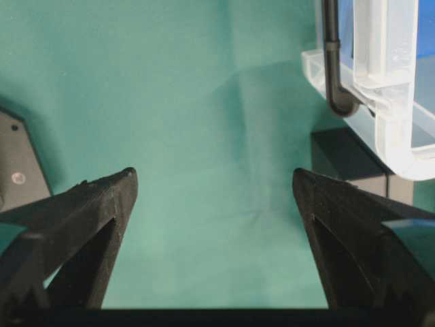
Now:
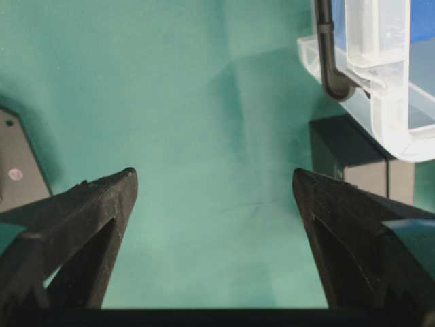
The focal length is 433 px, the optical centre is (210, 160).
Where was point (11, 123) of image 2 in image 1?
[16, 128]
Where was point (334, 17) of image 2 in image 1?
[340, 34]
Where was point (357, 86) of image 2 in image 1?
[361, 103]
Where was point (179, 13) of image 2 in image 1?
[186, 24]
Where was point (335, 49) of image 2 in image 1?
[340, 66]
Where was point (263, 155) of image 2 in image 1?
[264, 165]
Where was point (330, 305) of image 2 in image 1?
on the gripper
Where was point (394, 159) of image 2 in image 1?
[394, 174]
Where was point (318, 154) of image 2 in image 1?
[318, 166]
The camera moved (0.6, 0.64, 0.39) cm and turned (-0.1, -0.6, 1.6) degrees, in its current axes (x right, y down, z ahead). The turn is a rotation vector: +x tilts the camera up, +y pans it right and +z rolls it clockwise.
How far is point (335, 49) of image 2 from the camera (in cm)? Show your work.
Same point in image 1: (340, 66)
Lens distortion: small
Corrected for the turn = (340, 66) rotated by (0.1, 0.6, -1.6) degrees = (342, 61)
Shift in y = 61 - 49 = 12 px
Pixels from centre = 61 - 160 = -99 px
Depth = (focal length * move down - pixels from centre * move ahead) / shift = (433 * 0.64 - (-99) * 0.39) / 12 = (277.12 - (-38.61)) / 12 = 315.73 / 12 = 26.3 cm
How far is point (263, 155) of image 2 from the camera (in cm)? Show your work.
Same point in image 1: (264, 165)
Lens distortion: small
Corrected for the turn = (264, 165) rotated by (0.1, 0.6, -1.6) degrees = (269, 163)
Shift in y = 163 - 155 = 8 px, too small to triangulate
Estimated depth ~ 40.7 cm
